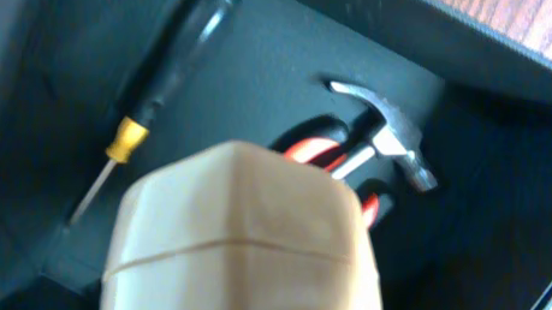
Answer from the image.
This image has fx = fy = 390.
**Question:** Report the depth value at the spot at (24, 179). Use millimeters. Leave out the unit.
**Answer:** 150

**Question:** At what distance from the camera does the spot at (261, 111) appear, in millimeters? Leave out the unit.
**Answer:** 194

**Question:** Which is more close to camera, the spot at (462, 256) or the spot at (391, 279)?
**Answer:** spot at (462, 256)

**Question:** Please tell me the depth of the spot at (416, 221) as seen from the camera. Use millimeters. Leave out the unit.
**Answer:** 196

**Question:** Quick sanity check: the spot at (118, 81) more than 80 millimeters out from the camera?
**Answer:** yes

